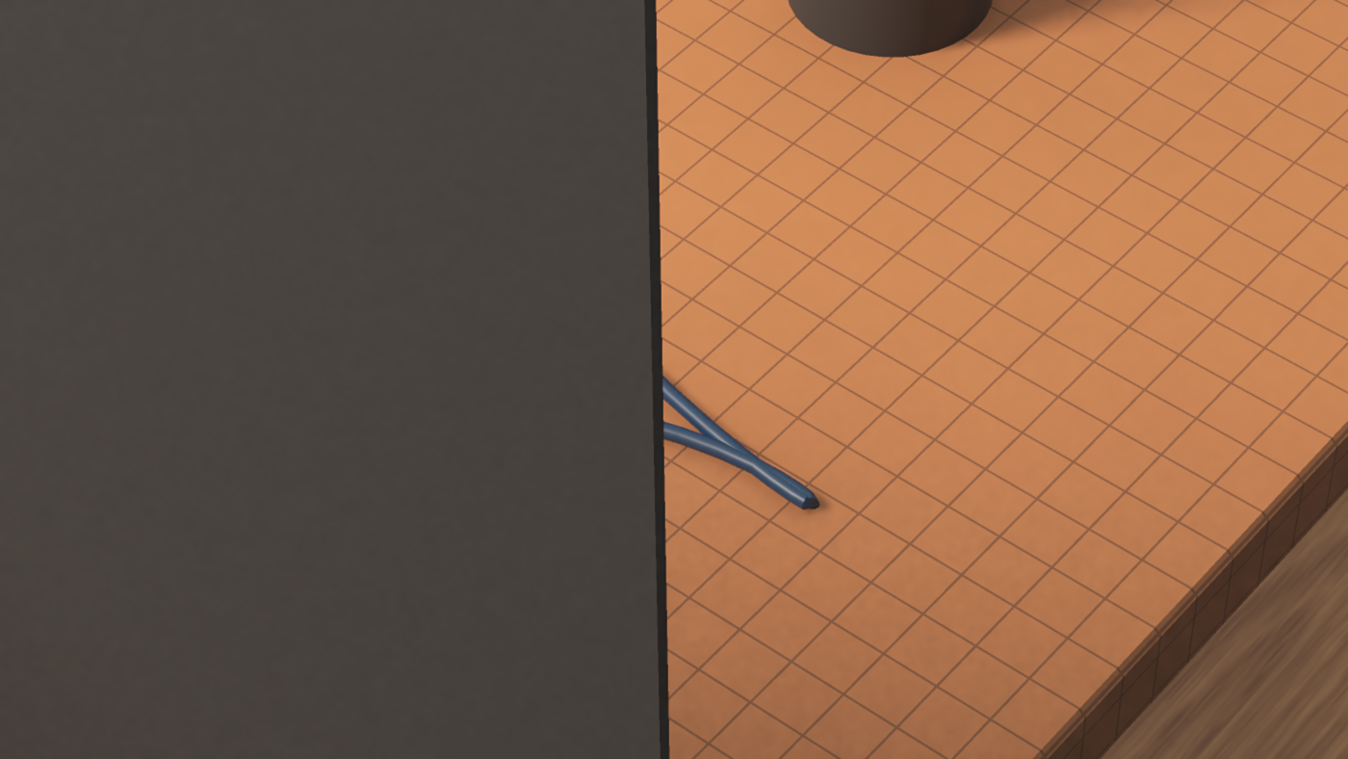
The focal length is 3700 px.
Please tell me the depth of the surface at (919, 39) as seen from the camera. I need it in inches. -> Roughly 41.0 in.
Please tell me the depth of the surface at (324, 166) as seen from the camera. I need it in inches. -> Roughly 23.5 in.
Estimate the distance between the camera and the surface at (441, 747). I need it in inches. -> Roughly 27.9 in.
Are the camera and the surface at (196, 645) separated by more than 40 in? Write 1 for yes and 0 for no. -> 0
